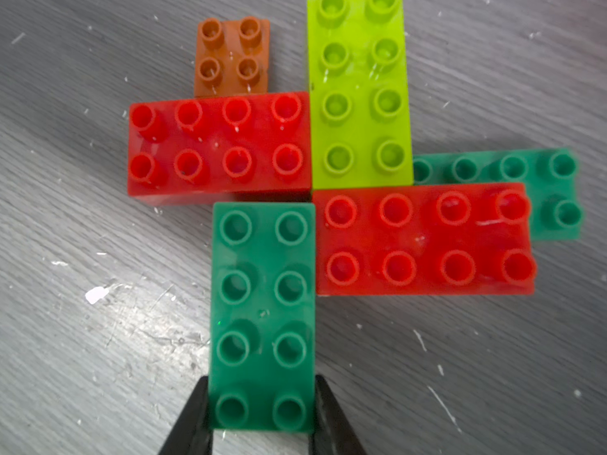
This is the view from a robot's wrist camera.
Camera-to-point <383, 33> range (cm)? Tell me briefly.
The camera depth at point <383, 33> is 9.6 centimeters.
Camera-to-orange-brown square at <232, 56> range (cm)? Answer in a sentence.
The camera depth at the orange-brown square at <232, 56> is 11.3 centimeters.
Camera-to-point <349, 445> range (cm)? Tell me briefly.
The camera depth at point <349, 445> is 6.5 centimeters.
Camera-to-point <397, 408> range (cm)? Tell me briefly.
The camera depth at point <397, 408> is 12.0 centimeters.
Camera-to-point <64, 326> range (cm)? Tell me briefly.
The camera depth at point <64, 326> is 11.8 centimeters.
Camera-to-point <431, 21> range (cm)? Tell me briefly.
The camera depth at point <431, 21> is 13.7 centimeters.
Is point <562, 376> less than 5 centimeters away from where the picture was taken?
nope
